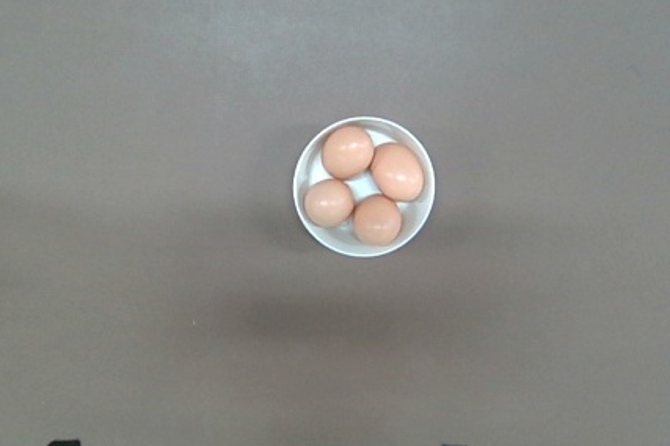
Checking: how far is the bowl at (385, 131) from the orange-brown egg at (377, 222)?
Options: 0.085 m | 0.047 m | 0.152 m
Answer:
0.085 m
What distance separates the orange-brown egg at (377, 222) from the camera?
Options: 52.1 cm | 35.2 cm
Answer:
52.1 cm
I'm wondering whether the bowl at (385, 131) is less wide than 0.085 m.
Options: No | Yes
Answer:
No
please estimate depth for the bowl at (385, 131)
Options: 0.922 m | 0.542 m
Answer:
0.542 m
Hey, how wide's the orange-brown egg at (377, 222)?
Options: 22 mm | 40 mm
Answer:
40 mm
